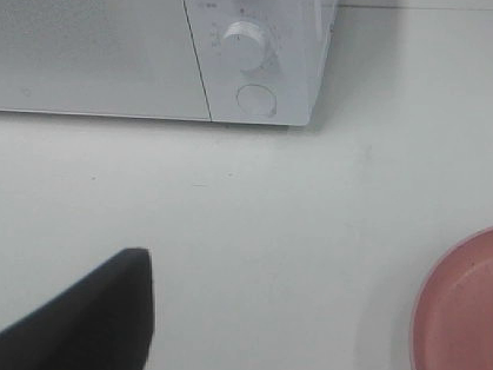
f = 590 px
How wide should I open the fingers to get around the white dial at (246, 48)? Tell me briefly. Looks like 38 millimeters.
